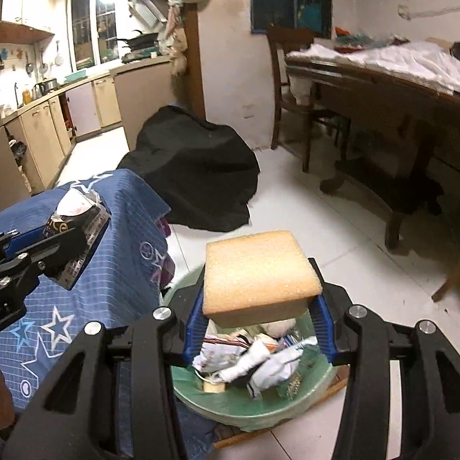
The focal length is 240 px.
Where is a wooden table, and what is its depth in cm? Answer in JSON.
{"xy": [415, 96], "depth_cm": 41.5}
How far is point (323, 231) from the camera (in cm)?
110.7
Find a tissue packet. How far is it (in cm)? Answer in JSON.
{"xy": [78, 221], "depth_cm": 12.2}
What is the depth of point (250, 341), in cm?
37.5
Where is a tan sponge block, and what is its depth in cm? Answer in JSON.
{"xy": [258, 276], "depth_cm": 9.3}
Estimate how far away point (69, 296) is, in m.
0.26
